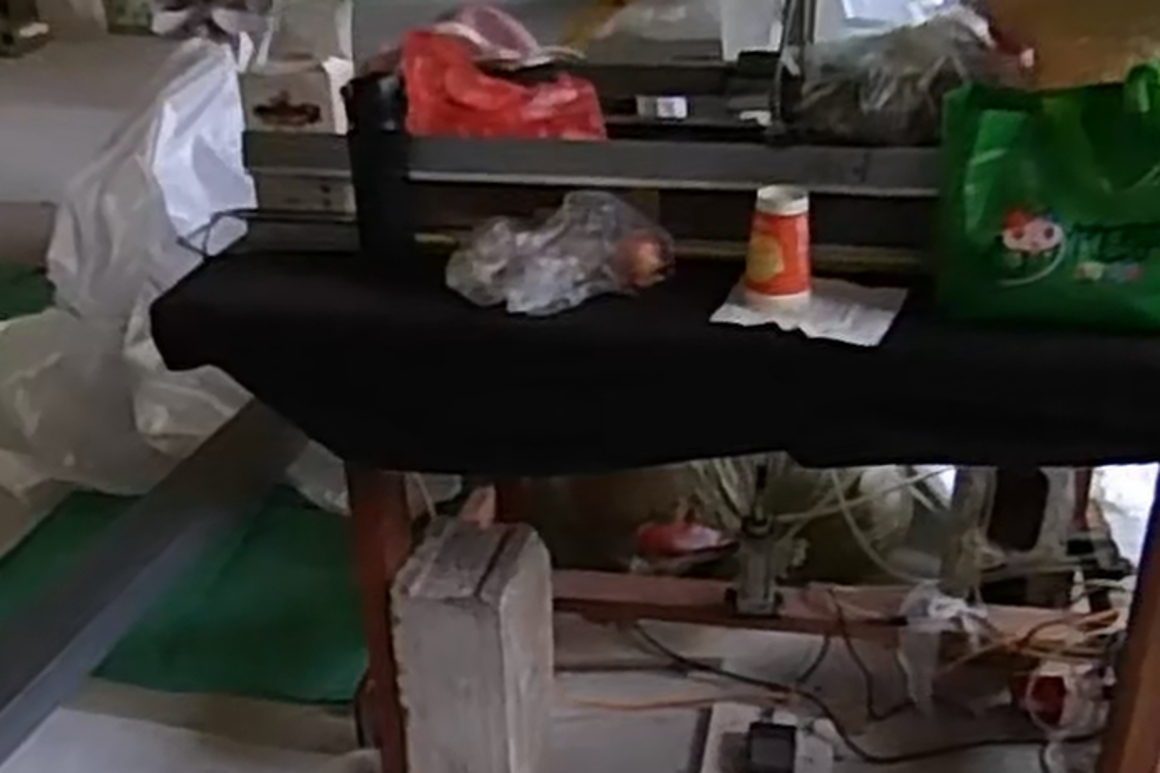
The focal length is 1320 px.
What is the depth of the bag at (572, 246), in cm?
138.7
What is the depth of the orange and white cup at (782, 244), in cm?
133.5
